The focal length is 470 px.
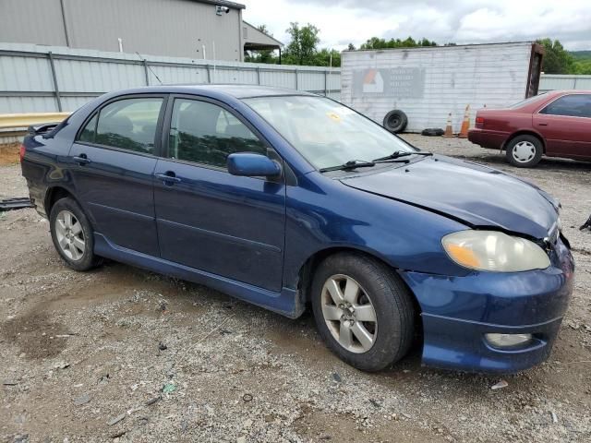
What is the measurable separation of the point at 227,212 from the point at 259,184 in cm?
31

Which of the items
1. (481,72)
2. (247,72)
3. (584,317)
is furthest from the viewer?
(247,72)

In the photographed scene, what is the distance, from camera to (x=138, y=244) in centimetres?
371

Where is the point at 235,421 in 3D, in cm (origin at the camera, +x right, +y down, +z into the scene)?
(-30, 102, 237)

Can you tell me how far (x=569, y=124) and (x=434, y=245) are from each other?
26.5 feet

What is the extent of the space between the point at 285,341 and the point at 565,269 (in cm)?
171

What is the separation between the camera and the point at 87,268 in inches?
167

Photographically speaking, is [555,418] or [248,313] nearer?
[555,418]

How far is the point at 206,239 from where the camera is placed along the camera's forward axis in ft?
10.5

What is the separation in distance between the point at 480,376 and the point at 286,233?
1.41 meters

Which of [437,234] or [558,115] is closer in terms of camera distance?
[437,234]

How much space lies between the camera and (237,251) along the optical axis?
3.07m

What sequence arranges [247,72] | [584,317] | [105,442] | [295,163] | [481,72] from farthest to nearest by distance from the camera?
[247,72] > [481,72] > [584,317] > [295,163] > [105,442]

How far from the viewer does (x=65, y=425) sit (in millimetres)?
2375

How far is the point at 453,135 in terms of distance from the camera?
49.5 feet

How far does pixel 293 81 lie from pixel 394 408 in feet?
68.0

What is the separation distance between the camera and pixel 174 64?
15945mm

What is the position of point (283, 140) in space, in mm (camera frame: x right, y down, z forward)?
(-78, -506, 2926)

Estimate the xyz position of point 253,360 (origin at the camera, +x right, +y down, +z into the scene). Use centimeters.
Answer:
(-26, 86, 289)

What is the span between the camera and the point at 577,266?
4195 millimetres

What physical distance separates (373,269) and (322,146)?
987mm

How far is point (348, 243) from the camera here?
2.55 metres

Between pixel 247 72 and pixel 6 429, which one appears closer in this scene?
pixel 6 429
